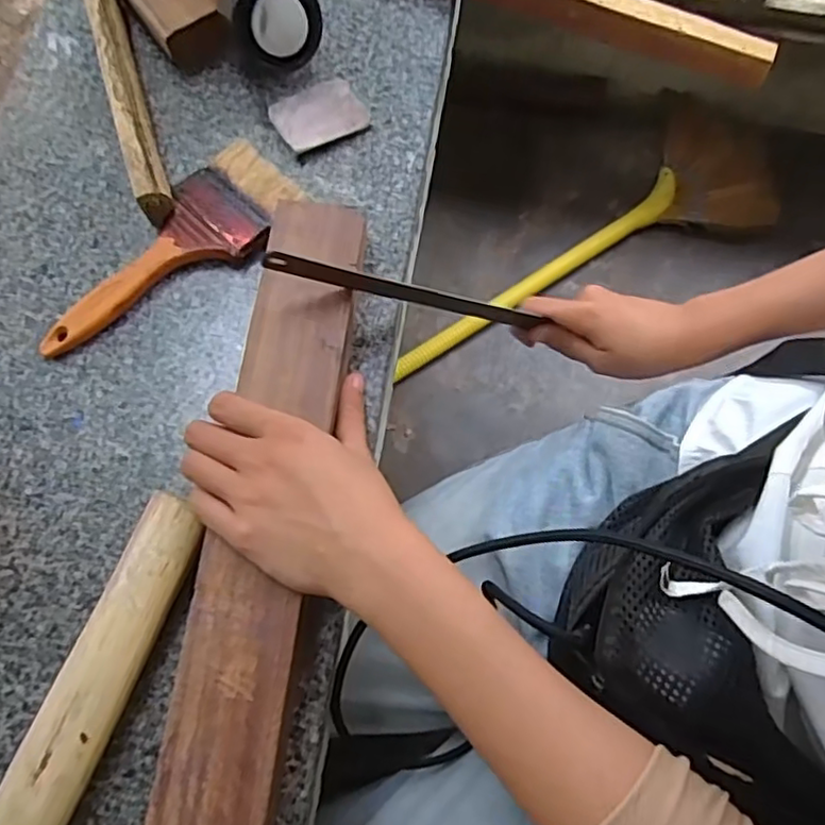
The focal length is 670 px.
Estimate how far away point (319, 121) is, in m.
0.465
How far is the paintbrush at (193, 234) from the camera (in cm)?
42.9
